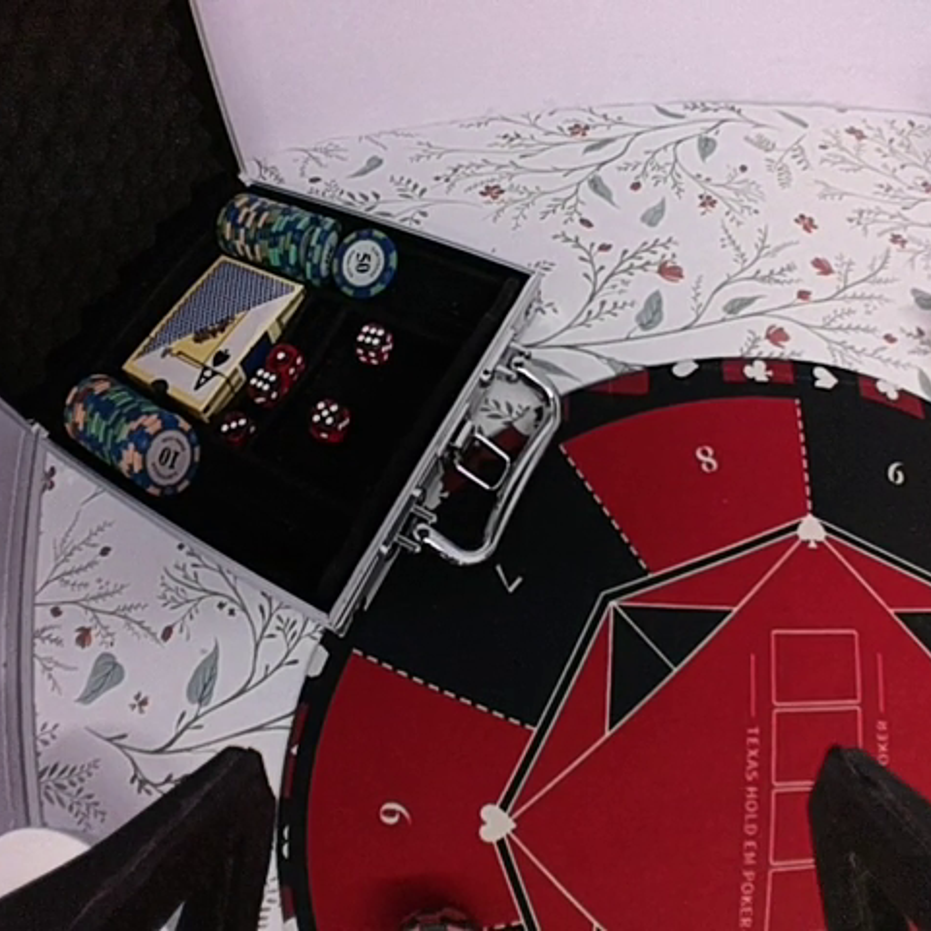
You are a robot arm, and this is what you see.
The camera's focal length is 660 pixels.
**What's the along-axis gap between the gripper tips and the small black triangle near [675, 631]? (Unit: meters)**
Around 0.164 meters

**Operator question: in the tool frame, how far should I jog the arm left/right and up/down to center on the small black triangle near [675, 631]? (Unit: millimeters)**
Right 61 millimeters, then down 107 millimeters

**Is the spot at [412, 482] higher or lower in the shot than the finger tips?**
Higher

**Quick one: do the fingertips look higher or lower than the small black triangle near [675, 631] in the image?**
Lower

